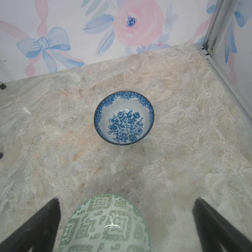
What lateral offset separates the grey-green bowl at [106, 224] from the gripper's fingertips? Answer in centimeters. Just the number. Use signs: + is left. 3.2
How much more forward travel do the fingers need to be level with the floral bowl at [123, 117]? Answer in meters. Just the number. 0.236
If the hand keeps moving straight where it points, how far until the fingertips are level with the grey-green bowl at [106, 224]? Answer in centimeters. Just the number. 7.9
